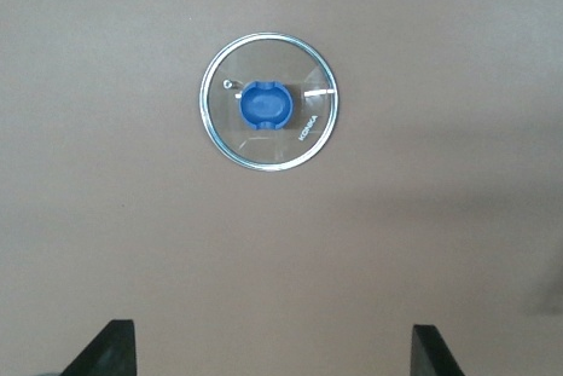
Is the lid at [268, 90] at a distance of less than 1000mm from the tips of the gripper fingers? yes
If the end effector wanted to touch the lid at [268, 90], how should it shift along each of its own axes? 30mm left, 126mm up and 391mm forward
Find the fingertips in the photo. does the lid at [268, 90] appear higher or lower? higher
